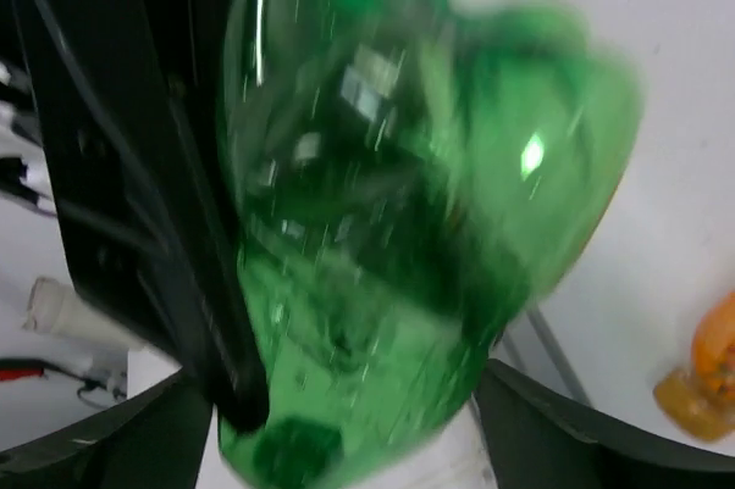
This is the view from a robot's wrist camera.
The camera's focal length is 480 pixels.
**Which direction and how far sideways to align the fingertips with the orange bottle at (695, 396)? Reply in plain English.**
Roughly 7.1 inches right for the orange bottle at (695, 396).

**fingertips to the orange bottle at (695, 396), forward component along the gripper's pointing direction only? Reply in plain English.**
I'd say 1.6 inches.

